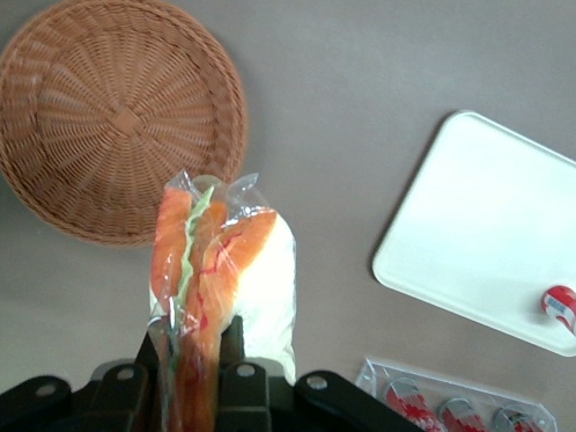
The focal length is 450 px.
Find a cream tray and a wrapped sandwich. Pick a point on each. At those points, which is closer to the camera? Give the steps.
Cream tray: at (496, 224), depth ≈ 62.8 cm
Wrapped sandwich: at (220, 276), depth ≈ 14.7 cm
Compare the depths: 14.7 < 62.8
Answer: wrapped sandwich
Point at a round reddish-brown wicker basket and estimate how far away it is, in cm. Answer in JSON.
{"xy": [116, 115], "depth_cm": 54.1}
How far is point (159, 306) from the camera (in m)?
0.147
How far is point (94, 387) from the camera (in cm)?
10.9
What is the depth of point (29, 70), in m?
0.510
